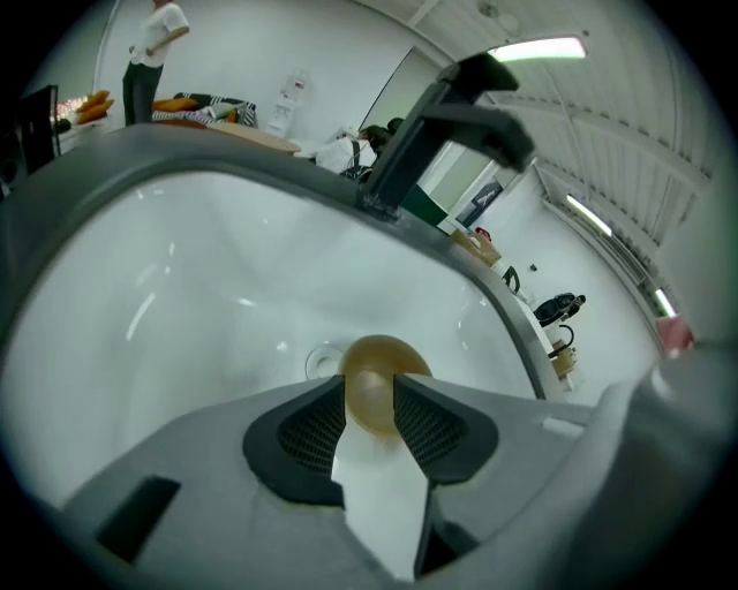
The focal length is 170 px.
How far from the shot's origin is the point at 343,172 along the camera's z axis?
3.398ft

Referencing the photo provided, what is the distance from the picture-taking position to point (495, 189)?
3154 millimetres

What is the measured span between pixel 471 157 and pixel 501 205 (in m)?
1.485

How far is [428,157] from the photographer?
0.151 metres

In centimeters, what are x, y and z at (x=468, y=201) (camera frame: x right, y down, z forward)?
(216.4, -191.7, 323.9)

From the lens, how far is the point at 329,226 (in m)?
0.165

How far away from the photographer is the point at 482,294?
25.6 centimetres

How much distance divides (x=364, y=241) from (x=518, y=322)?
295 mm

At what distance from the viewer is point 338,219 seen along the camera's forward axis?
0.164m

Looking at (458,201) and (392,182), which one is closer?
(392,182)

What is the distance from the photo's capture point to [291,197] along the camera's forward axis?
0.143 meters

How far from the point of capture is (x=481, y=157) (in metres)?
2.559

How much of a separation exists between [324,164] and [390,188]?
128.8 centimetres

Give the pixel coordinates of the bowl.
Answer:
(379, 387)

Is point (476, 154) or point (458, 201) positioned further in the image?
point (458, 201)

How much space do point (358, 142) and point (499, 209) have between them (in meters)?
4.051

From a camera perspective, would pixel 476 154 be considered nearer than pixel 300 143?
No

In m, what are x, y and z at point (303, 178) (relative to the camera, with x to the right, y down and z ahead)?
(-0.068, -0.117, 0.158)
